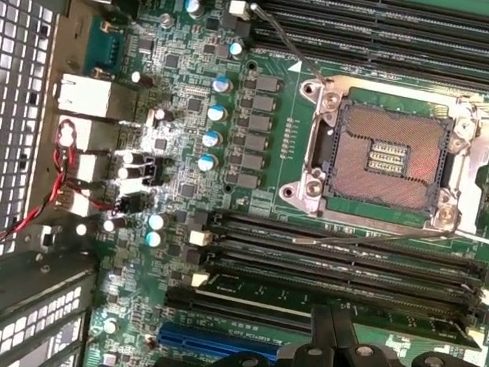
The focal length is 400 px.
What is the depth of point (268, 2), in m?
0.204
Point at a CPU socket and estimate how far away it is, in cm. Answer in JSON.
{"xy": [415, 164], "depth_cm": 20.6}
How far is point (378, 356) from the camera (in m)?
0.103
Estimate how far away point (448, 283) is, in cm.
20.4
